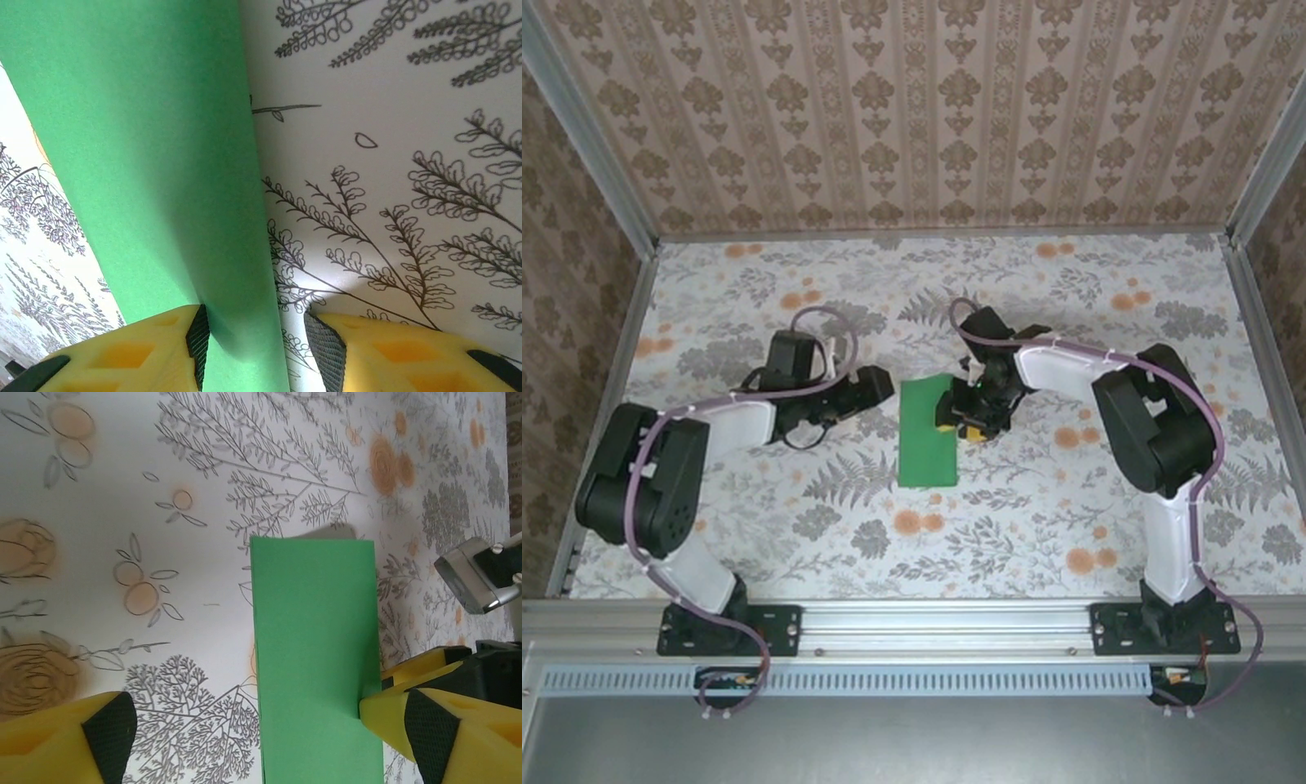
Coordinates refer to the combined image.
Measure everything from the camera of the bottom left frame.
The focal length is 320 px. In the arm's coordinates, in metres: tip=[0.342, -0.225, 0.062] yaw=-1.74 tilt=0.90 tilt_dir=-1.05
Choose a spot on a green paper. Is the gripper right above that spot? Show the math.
Green paper: at (315, 661)
Where the gripper would land: (189, 681)
Error right in the image ≈ 0.075 m
Error up in the image ≈ 0.000 m
Image right, in the arm's axes = (cos(yaw), sin(yaw)) = (cos(-1.74), sin(-1.74)) = (-0.168, -0.986)
Image up, in the arm's axes = (-sin(yaw), cos(yaw)) = (0.986, -0.168)
Move = error right × image right + error up × image up = 0.075 × (-0.168, -0.986) + 0.000 × (0.986, -0.168) = (-0.013, -0.074) m
Goal = tip + move = (0.342, -0.225) + (-0.013, -0.074) = (0.329, -0.299) m
Distance to move = √((-0.013)² + (-0.074)²) = 0.075 m
Lined up (within 0.02 m)? 0.075 ≥ 0.02, so no
